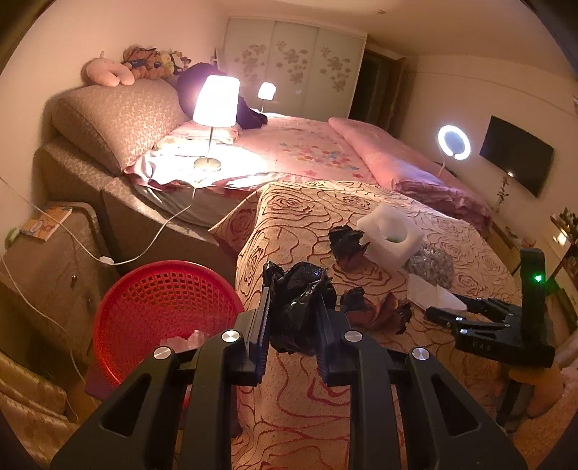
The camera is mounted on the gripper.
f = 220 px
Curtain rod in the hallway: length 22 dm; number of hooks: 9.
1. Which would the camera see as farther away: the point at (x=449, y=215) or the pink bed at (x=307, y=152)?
The pink bed at (x=307, y=152) is more distant.
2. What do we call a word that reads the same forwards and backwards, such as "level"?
It is called a palindrome.
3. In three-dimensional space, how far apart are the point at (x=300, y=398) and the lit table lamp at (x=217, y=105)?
Somewhere around 814 mm.
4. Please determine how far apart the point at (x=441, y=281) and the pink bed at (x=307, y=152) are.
It comes to 1001 mm.
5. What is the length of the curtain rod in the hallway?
22 dm
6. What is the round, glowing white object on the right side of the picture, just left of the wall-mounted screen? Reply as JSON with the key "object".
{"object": "ring light"}
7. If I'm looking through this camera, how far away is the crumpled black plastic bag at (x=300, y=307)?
Estimated at 104 mm.
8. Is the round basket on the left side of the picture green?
No, the basket is red.
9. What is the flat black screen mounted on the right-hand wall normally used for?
Watching programmes or videos
